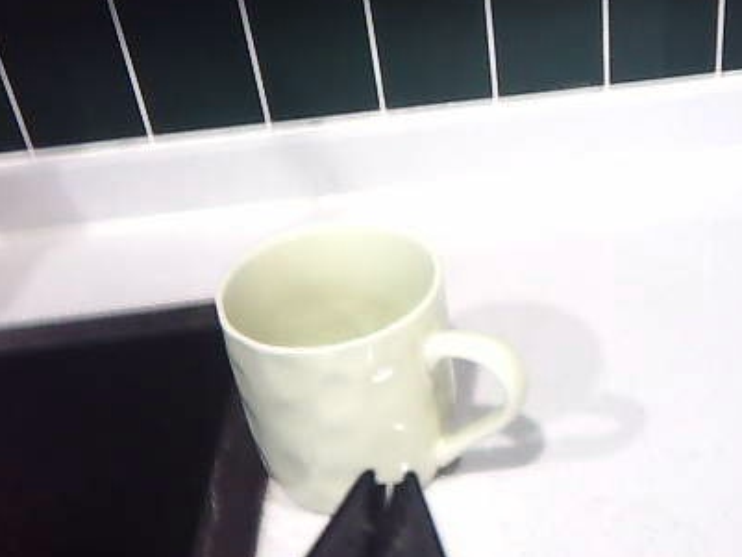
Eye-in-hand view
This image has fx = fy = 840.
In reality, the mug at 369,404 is 10 cm wide.
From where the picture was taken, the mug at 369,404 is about 31 cm away.
